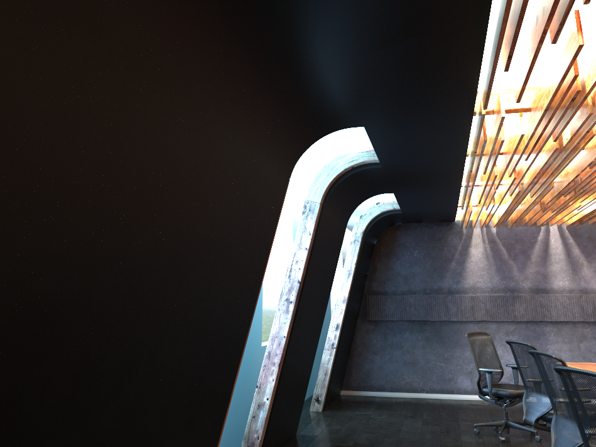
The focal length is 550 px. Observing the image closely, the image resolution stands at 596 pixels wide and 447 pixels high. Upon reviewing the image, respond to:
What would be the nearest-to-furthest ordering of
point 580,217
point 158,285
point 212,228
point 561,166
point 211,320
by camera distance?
point 158,285
point 212,228
point 211,320
point 561,166
point 580,217

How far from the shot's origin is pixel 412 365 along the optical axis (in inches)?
406

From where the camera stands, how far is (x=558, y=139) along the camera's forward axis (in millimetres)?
4906

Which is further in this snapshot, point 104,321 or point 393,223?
point 393,223

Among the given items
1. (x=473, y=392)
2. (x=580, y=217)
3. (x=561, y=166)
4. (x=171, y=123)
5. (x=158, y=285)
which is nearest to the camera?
(x=171, y=123)

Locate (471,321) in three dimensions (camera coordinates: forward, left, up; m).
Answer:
(10.14, -3.10, -1.72)

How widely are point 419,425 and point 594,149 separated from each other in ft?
15.0

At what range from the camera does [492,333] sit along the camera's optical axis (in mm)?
10033

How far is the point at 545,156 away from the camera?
521 centimetres

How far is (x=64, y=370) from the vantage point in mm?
2387

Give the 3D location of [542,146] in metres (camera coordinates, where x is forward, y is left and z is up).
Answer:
(4.69, -2.11, 0.66)

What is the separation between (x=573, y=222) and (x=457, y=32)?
755cm

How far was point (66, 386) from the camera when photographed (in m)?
2.43

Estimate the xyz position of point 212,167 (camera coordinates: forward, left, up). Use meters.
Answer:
(3.21, 0.50, 0.32)

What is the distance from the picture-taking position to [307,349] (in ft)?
22.5

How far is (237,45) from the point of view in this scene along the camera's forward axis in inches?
111

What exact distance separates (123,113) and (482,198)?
5.82 metres

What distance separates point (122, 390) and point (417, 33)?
2406mm

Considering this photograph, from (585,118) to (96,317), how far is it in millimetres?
3561

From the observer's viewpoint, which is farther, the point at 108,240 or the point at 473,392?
the point at 473,392

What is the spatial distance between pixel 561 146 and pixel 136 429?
4020 mm

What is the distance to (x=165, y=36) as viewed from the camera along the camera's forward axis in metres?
2.37

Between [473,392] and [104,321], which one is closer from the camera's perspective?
[104,321]
